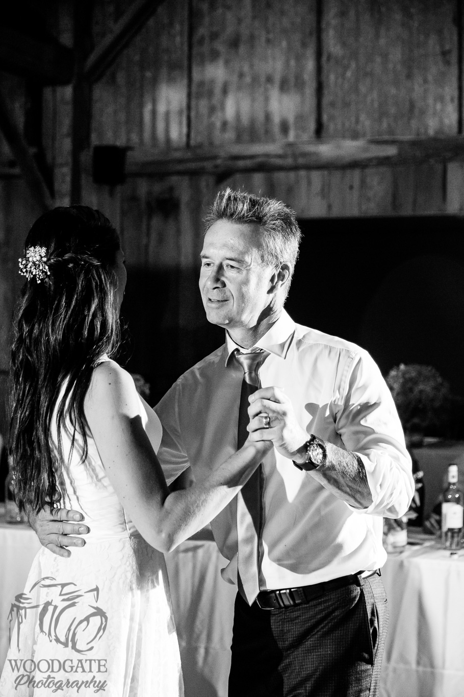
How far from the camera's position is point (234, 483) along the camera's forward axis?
1.66m

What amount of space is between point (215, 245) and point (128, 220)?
17.0ft

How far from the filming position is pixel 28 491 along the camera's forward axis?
176 centimetres

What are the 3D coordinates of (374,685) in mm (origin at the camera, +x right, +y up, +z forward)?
(331, -784, 1820)

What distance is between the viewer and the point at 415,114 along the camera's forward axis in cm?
616

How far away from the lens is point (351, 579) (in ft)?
5.97

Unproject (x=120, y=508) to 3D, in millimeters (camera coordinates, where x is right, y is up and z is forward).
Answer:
(-245, -351, 1718)

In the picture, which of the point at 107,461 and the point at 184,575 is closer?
the point at 107,461

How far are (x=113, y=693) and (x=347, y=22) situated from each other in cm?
586

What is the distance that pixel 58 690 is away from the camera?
64.2 inches

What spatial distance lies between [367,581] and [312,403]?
44 cm

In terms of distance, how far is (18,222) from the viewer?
728cm

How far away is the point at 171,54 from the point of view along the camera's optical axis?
676 centimetres

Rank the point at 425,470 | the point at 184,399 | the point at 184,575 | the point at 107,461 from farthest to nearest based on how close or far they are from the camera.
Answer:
the point at 425,470, the point at 184,575, the point at 184,399, the point at 107,461

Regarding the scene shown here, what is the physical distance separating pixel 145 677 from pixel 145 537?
320mm

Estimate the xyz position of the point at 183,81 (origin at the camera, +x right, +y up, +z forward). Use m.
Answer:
(-0.42, 2.30, 6.74)

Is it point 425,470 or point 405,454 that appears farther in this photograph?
point 425,470

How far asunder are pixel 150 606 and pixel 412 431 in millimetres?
3125

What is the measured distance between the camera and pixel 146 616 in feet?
5.61

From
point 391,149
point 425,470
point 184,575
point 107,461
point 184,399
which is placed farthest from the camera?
point 391,149

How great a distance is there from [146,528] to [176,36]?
5.99 metres

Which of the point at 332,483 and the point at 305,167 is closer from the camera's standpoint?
the point at 332,483

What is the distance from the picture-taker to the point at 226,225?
6.54ft
